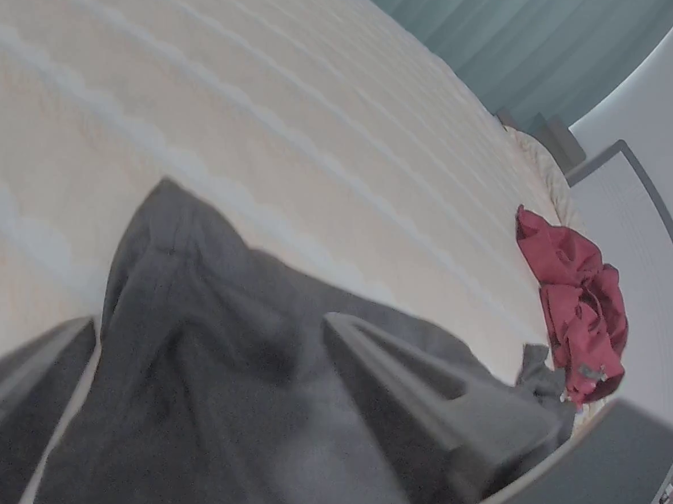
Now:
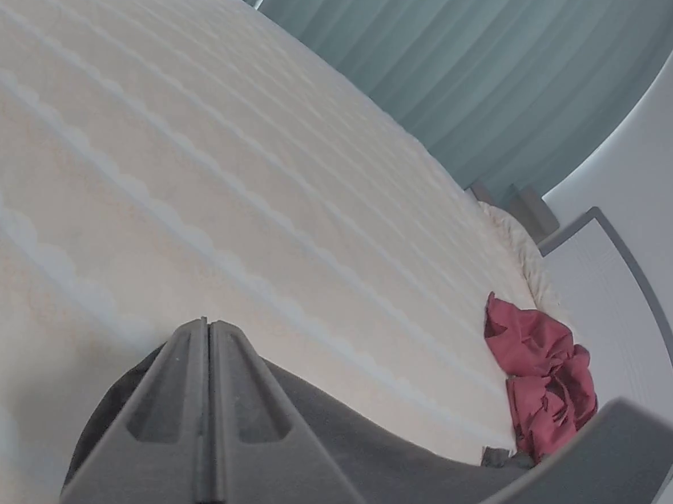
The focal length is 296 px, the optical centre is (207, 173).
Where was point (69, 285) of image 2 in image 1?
[120, 119]
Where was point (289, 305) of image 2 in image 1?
[331, 159]
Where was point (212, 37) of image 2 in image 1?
out of view
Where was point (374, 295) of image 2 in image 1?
[410, 170]
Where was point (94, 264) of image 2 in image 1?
[142, 104]
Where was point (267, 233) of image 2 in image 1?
[302, 99]
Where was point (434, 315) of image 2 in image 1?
[467, 204]
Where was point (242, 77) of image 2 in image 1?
out of view
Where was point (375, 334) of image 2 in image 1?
[414, 204]
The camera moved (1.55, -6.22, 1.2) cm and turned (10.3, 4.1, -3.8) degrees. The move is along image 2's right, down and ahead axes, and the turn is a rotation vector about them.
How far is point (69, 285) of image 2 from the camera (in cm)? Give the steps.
Same point in image 1: (120, 119)
Lens distortion: too large to triangulate
Estimated depth ≈ 13.9 cm
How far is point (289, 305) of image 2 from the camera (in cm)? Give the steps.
Same point in image 1: (331, 159)
Lens distortion: too large to triangulate
Estimated depth ≈ 19.9 cm
